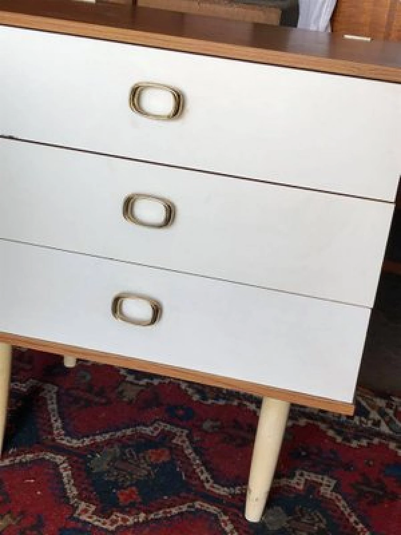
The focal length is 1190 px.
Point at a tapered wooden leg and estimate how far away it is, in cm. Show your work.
Pixel: (265, 455)
Opposite edges: (251, 521), (277, 399)
Span in the image = √((277 - 251)² + (521 - 399)²) = 125 px
Real span ≈ 18.6 cm
Depth = focal length × real span / span in the image = 1190 × 18.6 / 125 = 177.1 cm
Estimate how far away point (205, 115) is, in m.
1.583
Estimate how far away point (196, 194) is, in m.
1.629
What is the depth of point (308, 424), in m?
2.089
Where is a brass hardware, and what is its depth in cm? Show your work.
Pixel: (157, 86)
Opposite edges: (129, 95), (183, 106)
Span in the image = √((183 - 129)² + (106 - 95)²) = 55 px
Real span ≈ 7.3 cm
Depth = focal length × real span / span in the image = 1190 × 7.3 / 55 = 157.9 cm
